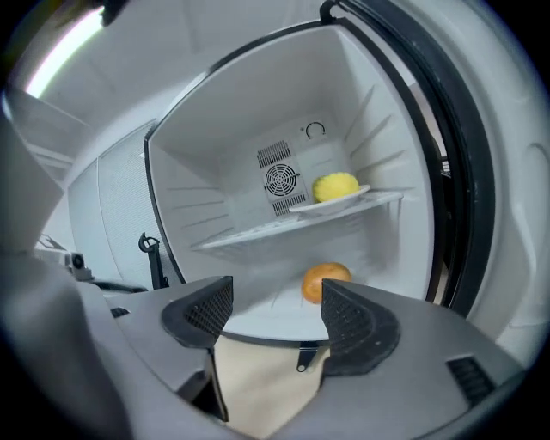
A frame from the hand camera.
Query: Camera-to-spot at pixel (258, 259) range? Roughly is fine. Use a full sentence.
Result: In camera coordinates, the spot at pixel (258, 259) has a depth of 15 in.
Query: What's the length of the vector from the spot at pixel (309, 326) to the spot at pixel (218, 200)? Roughly is fine. Use a full sentence.
Result: As the crow flies, the spot at pixel (309, 326) to the spot at pixel (218, 200) is 14 in.
Query: How far back is the spot at pixel (218, 214) relative to the spot at pixel (269, 301), as seen by the camera? Roughly is fine. Use a full sentence.
Result: The spot at pixel (218, 214) is farther from the camera than the spot at pixel (269, 301) by 3 in.
Query: What's the difference between how far the spot at pixel (218, 200) is and how far the spot at pixel (318, 137) is from the camera? Roughly is fine. Use a full sentence.
Result: The spot at pixel (218, 200) is more remote from the camera than the spot at pixel (318, 137) by 3 in.
Query: Find the distance between the spot at pixel (269, 301) and the spot at pixel (218, 214). Roughly is fine. Use a full sentence.
Result: The distance of the spot at pixel (269, 301) from the spot at pixel (218, 214) is about 10 in.
